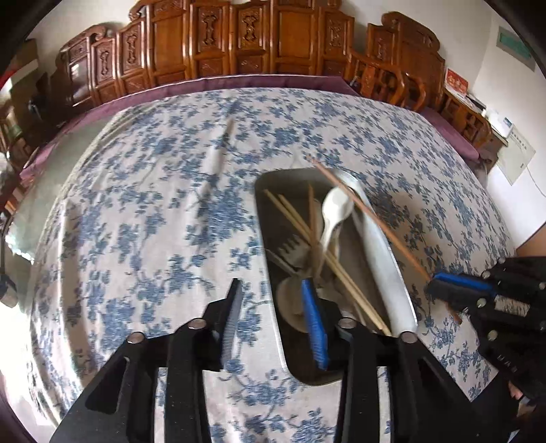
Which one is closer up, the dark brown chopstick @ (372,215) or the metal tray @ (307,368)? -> the metal tray
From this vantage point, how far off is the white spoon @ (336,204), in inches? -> 8.3 inches
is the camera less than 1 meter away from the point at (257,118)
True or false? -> true
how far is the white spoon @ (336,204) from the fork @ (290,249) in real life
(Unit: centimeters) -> 6.7 centimeters
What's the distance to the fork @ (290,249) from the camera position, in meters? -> 0.216 meters
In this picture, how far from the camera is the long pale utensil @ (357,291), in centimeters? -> 18.9 centimeters
